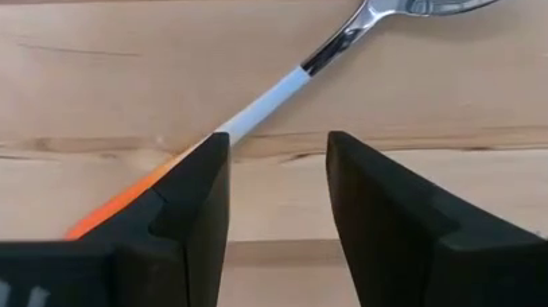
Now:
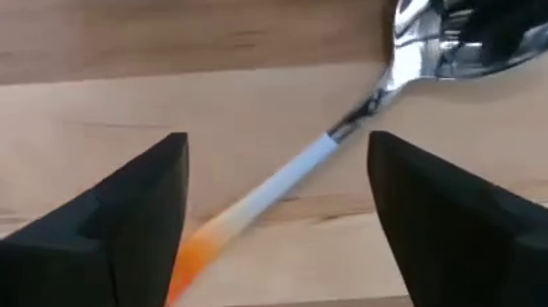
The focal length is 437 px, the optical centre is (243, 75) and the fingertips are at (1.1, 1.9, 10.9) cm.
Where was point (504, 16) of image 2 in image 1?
out of view
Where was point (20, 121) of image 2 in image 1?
out of view
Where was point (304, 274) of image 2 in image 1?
[275, 213]
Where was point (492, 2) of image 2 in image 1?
out of view
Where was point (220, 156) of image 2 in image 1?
[190, 89]
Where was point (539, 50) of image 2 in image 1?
out of view
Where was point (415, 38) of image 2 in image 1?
out of view
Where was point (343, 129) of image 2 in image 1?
[316, 62]
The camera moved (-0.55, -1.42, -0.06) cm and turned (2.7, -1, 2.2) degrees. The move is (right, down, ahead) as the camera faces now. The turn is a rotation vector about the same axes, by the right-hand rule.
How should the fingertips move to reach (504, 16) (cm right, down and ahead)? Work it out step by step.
Same point in image 1: out of view, so can't triangulate
Estimated depth ≈ 10.9 cm
Right of the camera = (x - centre x) × depth / focal length = (504 - 243) × 10.9 / 437 = 6.5 cm
Down from the camera = (y - centre y) × depth / focal length = (16 - 75) × 10.9 / 437 = -1.5 cm
From the fingertips = (right, down, depth) - fingertips = (6.5, -1.5, 10.9) - (1.1, 1.9, 10.9) = (5.4, -3.4, 0.0) cm
Is that point where the fingertips would close? no
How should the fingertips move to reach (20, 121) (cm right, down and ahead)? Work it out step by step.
Same point in image 1: out of view, so can't triangulate
Estimated depth ≈ 13.1 cm
Right of the camera = (x - centre x) × depth / focal length = (20 - 243) × 13.1 / 437 = -6.7 cm
Down from the camera = (y - centre y) × depth / focal length = (121 - 75) × 13.1 / 437 = 1.4 cm
From the fingertips = (right, down, depth) - fingertips = (-6.7, 1.4, 13.1) - (1.1, 1.9, 10.9) = (-7.8, -0.5, 2.2) cm
Is that point where the fingertips would close? no
